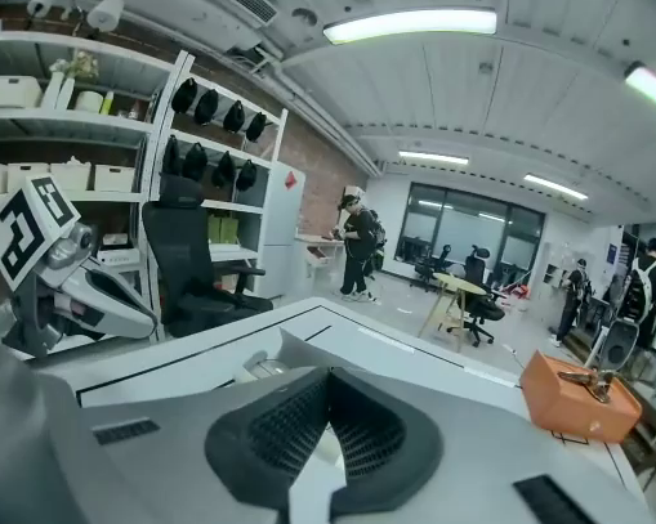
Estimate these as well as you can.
Q1. please estimate depth for the case at column 260, row 366
Measure in cm. Roughly is fine. Don't use digits.
A1. twenty-five centimetres

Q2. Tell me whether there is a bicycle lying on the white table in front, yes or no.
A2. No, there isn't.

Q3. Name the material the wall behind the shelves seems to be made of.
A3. Brick

Q4. What distance is pixel column 259, row 130 from the camera at? Measure in cm. Roughly is fine. Don't use digits.
A4. one hundred thirty-eight centimetres

Q5. camera to pixel column 313, row 142 distance pls
Measure in cm. Roughly is fine. Don't use digits.
A5. two hundred ninety-eight centimetres

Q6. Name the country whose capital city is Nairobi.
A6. Kenya

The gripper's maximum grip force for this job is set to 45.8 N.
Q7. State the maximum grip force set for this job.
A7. The maximum grip force is set to 45.8 N.

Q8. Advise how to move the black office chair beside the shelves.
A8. Push it slowly by its backrest so it doesn't bump the shelves.

Q9. Pixel column 500, row 273: less than 700 centimetres from camera?
A9. yes

